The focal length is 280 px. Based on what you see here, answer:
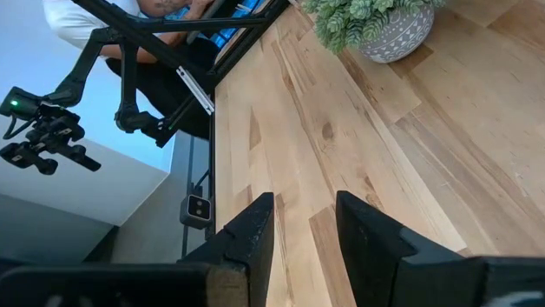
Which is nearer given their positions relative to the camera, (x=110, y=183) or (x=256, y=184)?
(x=256, y=184)

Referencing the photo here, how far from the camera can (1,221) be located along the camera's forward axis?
294.1cm

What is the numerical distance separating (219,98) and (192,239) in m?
1.727

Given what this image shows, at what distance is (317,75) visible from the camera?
456mm

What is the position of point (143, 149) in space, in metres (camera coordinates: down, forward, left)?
(-0.046, 3.043, 1.388)

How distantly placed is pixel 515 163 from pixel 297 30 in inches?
18.63

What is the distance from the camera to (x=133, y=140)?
2991 mm

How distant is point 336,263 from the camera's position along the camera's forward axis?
0.284 meters

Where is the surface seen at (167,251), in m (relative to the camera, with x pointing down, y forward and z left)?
(0.832, 2.384, 0.887)

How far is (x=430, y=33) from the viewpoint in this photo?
32.4 cm

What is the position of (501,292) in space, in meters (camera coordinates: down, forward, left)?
(0.018, 0.035, -0.030)

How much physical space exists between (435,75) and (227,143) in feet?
1.303

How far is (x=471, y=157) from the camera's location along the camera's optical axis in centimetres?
23.4

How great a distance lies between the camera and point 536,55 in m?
0.231

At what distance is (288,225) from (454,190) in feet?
0.627

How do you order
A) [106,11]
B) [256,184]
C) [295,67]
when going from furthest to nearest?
[106,11], [295,67], [256,184]

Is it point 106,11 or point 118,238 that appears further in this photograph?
point 118,238

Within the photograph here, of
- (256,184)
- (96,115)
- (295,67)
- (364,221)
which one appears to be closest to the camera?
(364,221)

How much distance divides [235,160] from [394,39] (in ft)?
1.097

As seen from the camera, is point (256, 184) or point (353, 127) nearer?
point (353, 127)

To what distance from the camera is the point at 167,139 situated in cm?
90.1

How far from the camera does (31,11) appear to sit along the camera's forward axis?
214.3 cm

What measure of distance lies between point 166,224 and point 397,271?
2866 mm
